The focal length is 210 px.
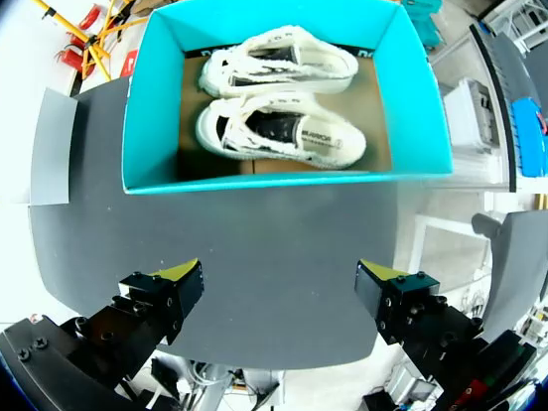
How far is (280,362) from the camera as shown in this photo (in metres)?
0.381

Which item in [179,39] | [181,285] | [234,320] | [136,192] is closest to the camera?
[181,285]

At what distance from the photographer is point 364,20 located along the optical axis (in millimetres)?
219

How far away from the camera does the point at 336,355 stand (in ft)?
1.240

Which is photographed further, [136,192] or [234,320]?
[234,320]

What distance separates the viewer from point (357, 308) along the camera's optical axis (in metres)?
0.366

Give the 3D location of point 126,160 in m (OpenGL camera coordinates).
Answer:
(-0.174, 0.050, -0.199)

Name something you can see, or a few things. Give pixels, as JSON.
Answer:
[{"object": "open teal cardboard shoebox", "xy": [290, 182]}]

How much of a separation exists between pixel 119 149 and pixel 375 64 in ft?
1.843

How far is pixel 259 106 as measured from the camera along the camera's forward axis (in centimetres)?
25.9

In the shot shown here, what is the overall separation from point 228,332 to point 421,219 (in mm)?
478

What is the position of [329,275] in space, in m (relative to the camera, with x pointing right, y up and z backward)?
(0.100, -0.129, -0.361)

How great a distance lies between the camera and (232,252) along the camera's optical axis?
360 millimetres

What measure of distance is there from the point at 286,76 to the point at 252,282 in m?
0.348

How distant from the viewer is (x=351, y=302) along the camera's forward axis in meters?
0.365

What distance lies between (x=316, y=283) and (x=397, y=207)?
210 mm

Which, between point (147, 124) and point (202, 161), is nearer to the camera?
point (147, 124)

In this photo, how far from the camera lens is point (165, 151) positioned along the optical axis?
0.962 ft
